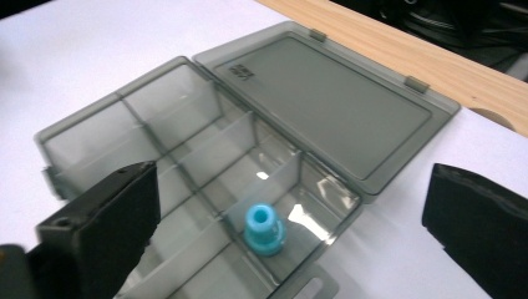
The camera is seven inches above the table.
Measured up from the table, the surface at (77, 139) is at one inch.
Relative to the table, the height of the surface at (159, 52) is zero inches.
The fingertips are four inches off the table.
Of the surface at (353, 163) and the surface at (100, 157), the surface at (353, 163) is lower.
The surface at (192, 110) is one inch above the table.
